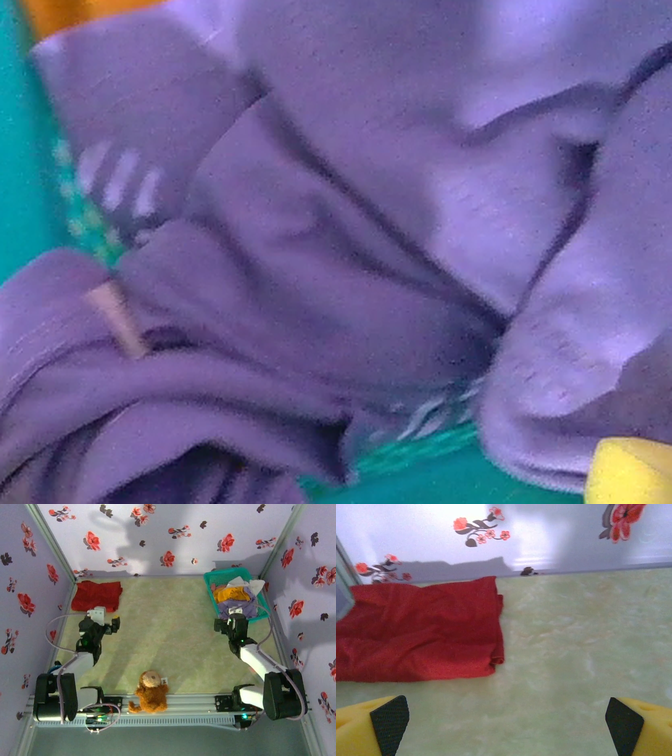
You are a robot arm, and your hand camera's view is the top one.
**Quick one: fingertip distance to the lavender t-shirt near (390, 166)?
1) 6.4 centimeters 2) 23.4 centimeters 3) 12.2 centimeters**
1

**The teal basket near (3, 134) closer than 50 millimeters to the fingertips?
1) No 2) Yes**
1

